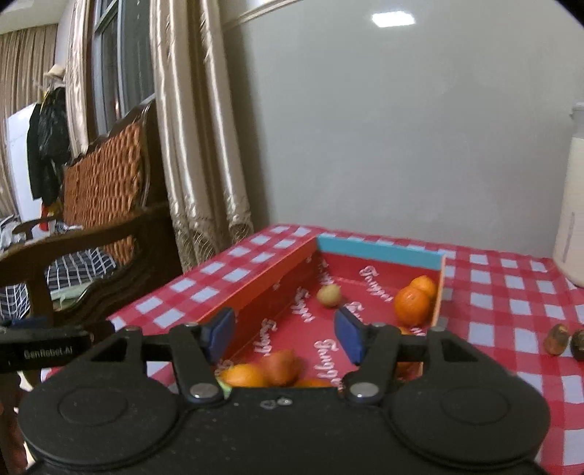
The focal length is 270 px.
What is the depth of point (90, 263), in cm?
78.9
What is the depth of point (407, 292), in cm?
24.6
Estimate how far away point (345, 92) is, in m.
0.46
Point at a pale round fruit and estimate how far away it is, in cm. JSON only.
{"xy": [329, 296], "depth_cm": 28.6}
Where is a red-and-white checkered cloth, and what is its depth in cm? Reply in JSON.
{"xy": [502, 300], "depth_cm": 24.8}
